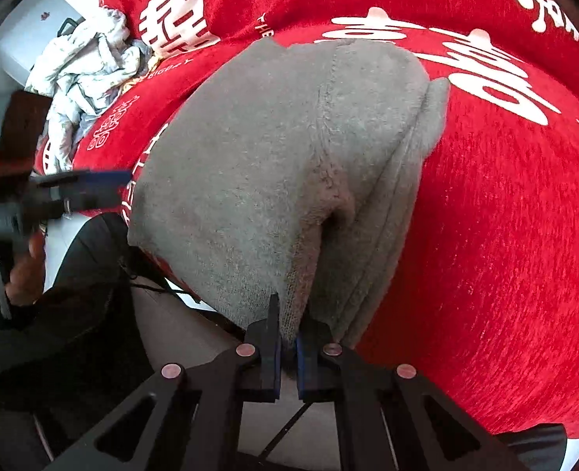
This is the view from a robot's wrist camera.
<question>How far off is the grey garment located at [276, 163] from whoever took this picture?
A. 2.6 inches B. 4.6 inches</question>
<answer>B.</answer>
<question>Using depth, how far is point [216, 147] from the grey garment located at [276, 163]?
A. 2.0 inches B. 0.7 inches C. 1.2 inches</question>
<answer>A.</answer>
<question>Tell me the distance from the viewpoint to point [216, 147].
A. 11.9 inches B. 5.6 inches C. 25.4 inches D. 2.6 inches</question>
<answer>B.</answer>
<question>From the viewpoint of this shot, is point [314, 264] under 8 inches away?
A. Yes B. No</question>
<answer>A.</answer>
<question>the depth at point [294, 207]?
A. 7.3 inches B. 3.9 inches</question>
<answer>B.</answer>
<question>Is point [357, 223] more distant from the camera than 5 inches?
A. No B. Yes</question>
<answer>A.</answer>
